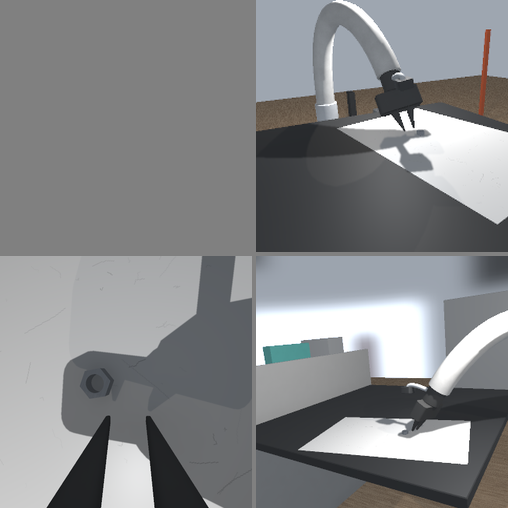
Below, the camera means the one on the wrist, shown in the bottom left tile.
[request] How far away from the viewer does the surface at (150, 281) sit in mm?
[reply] 125
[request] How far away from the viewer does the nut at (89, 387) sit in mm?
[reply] 131
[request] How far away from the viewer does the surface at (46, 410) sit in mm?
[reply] 145
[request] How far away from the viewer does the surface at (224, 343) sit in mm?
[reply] 118
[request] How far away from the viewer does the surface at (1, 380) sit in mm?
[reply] 151
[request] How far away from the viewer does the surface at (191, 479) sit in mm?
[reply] 127
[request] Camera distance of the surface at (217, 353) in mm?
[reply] 119
